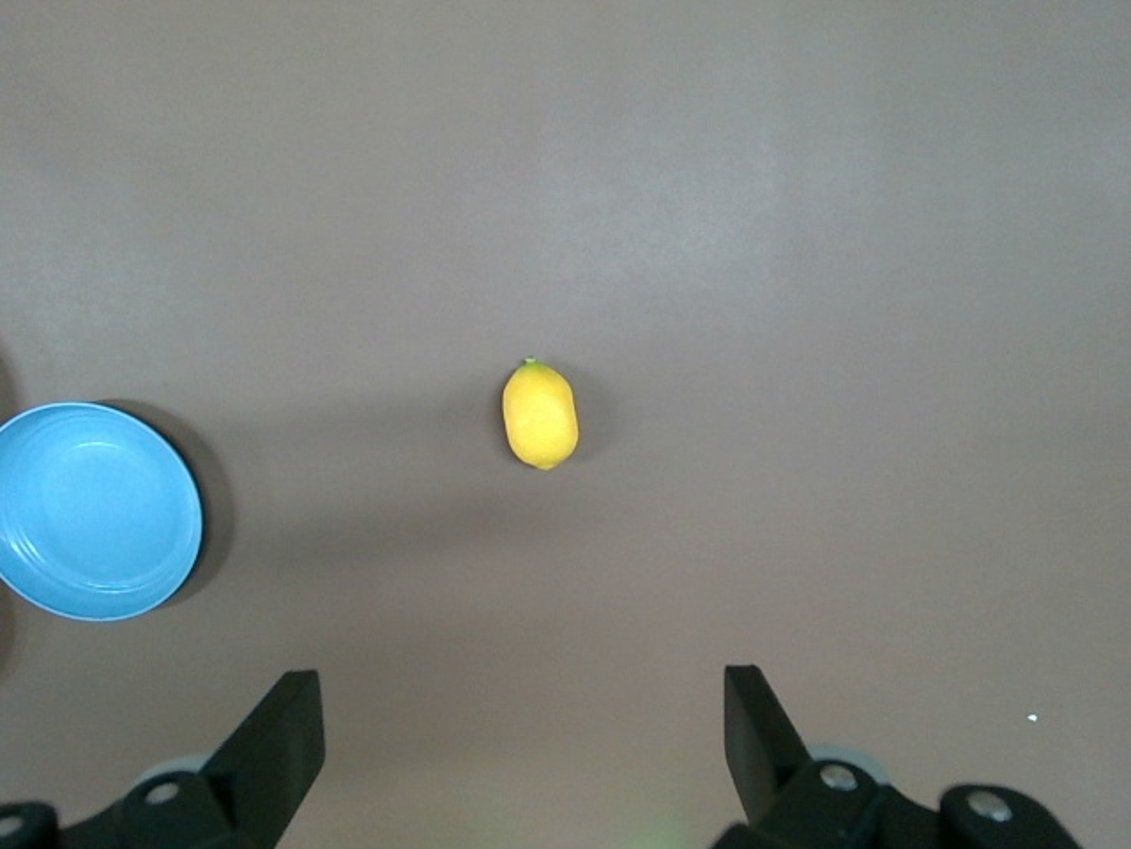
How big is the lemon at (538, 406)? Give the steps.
Physical size: about 9.3 cm
Opposite edges: (530, 357), (548, 469)
Size in the image = sqrt((548 - 530)^2 + (469 - 357)^2) = 113 px
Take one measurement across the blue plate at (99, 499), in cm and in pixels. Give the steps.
Physical size: about 19.4 cm
Opposite edges: (101, 405), (101, 619)
Size in the image = 619 - 405 = 214 px
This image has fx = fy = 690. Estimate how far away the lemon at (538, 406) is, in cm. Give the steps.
Depth = focal length * physical size / size in the image = 690 * 9.3 / 113 = 56.8 cm
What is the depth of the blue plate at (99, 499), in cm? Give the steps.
Depth = focal length * physical size / size in the image = 690 * 19.4 / 214 = 62.6 cm
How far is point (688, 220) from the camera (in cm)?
57.0
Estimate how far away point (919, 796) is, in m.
0.670
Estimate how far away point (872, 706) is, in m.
0.652
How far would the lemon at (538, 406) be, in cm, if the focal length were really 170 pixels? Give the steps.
Depth = focal length * physical size / size in the image = 170 * 9.3 / 113 = 14.0 cm
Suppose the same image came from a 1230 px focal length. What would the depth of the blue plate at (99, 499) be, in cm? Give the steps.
Depth = focal length * physical size / size in the image = 1230 * 19.4 / 214 = 111.5 cm
